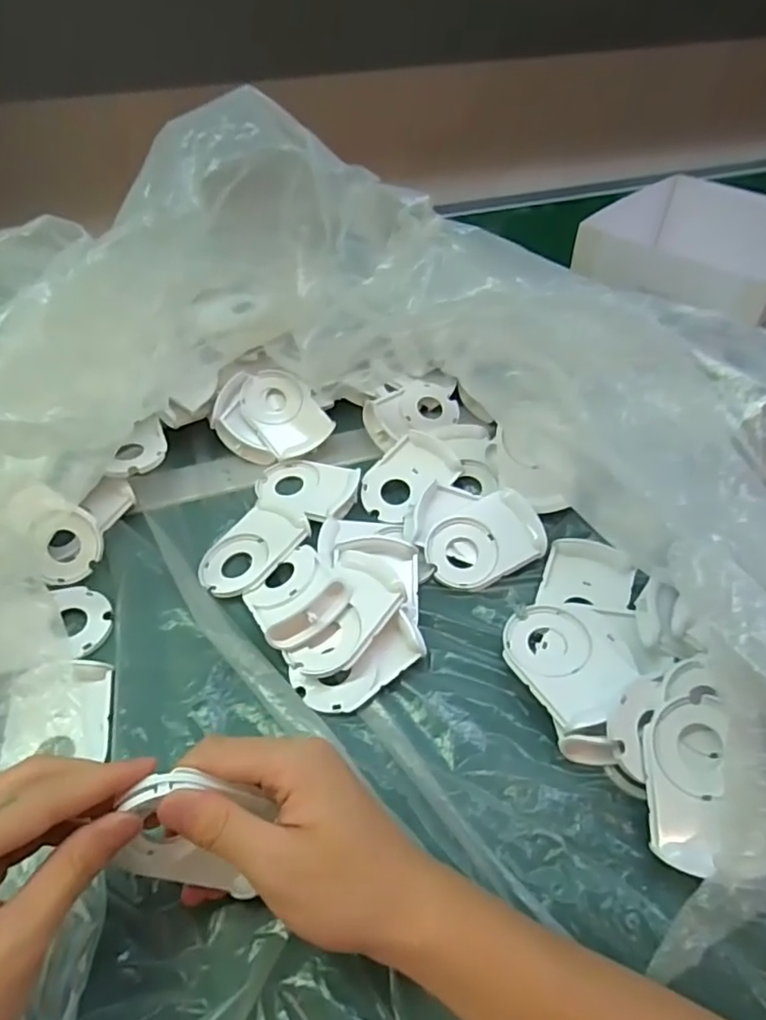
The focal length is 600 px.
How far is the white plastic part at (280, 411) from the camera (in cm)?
51.5
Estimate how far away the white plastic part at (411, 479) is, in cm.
47.5
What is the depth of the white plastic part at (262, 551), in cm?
43.4
